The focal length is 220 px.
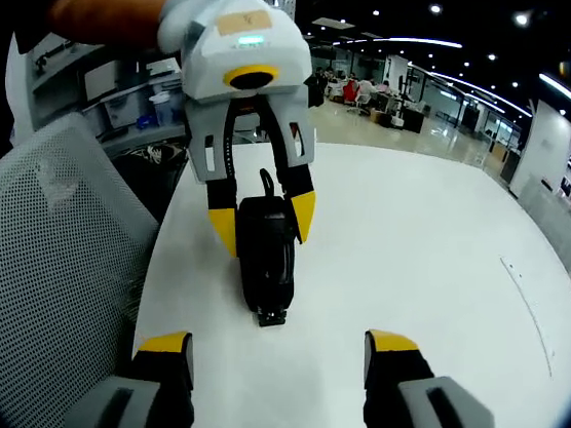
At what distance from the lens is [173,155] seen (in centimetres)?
83.3

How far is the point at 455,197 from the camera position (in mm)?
406

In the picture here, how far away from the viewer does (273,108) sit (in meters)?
0.144

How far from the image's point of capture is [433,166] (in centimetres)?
53.9

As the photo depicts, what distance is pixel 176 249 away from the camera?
236mm

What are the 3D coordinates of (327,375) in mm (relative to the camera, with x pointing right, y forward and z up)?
(35, 140, -131)

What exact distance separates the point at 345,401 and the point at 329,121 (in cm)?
396.3

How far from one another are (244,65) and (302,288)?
195mm

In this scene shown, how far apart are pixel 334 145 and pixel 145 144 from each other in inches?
33.63

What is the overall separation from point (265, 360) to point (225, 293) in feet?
0.257

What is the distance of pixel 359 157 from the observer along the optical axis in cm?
49.5

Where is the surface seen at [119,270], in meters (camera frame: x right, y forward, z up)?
(-0.188, 0.188, -0.060)

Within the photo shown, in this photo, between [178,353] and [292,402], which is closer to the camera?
[178,353]

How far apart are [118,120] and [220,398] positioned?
1416mm

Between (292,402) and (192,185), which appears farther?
(192,185)

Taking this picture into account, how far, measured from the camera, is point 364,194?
360 millimetres

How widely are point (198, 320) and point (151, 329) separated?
0.050m

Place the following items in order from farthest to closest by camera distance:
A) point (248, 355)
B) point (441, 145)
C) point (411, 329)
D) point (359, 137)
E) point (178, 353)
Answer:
point (441, 145) → point (359, 137) → point (411, 329) → point (248, 355) → point (178, 353)

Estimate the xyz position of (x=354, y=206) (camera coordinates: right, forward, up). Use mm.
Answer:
(108, 328, 12)

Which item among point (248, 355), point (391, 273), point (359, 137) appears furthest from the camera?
point (359, 137)

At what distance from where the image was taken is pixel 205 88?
10.0 centimetres

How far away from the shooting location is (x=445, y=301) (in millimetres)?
196

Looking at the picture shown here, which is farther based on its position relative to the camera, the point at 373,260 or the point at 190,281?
the point at 373,260
